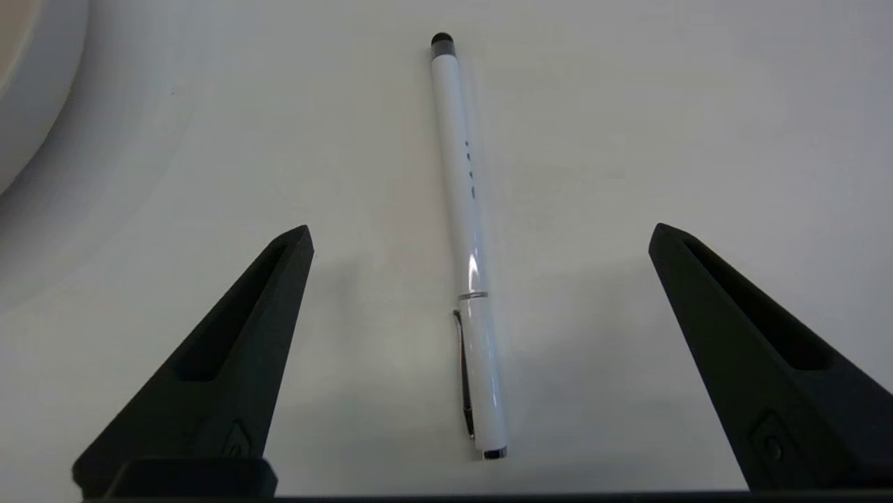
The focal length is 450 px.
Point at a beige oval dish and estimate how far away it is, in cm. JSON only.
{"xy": [42, 23], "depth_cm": 13.7}
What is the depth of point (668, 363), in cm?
14.2
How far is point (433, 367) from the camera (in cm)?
14.2
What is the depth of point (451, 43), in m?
0.161
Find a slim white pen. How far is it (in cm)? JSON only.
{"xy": [472, 297], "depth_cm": 14.5}
